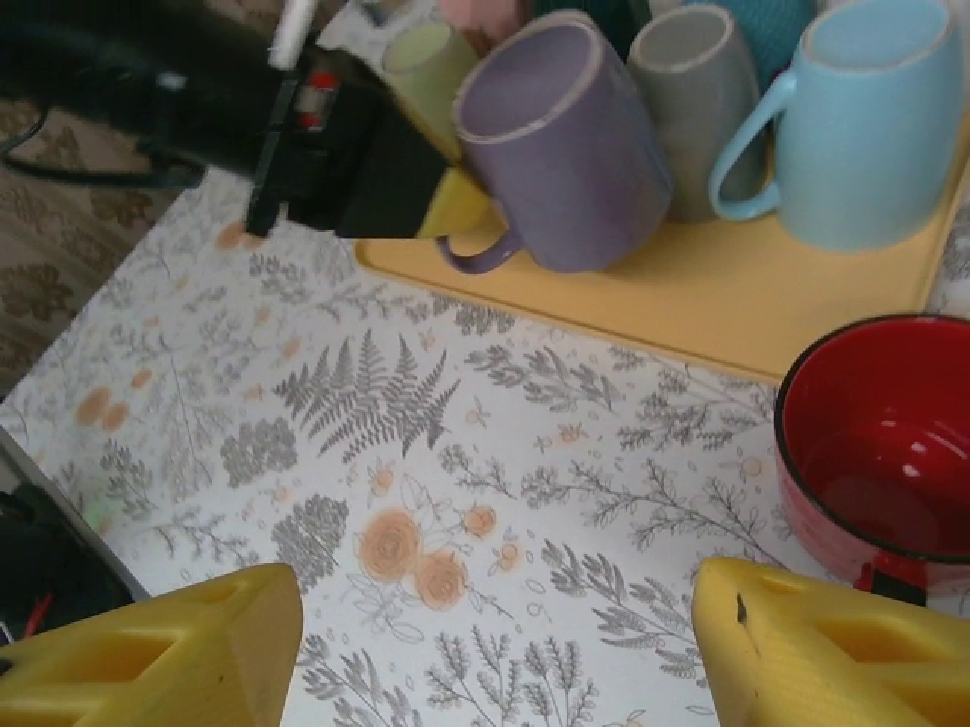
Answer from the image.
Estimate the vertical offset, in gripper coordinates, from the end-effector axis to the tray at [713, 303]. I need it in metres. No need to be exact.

down 0.04 metres

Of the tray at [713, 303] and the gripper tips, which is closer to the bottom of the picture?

the gripper tips

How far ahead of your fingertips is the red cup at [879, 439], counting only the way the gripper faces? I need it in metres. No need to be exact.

about 0.15 metres

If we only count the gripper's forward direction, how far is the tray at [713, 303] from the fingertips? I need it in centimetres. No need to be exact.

about 25 centimetres

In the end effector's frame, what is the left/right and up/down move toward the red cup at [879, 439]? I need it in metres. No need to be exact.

right 0.17 metres; down 0.07 metres

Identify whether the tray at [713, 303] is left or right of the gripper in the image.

right

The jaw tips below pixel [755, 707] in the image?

no

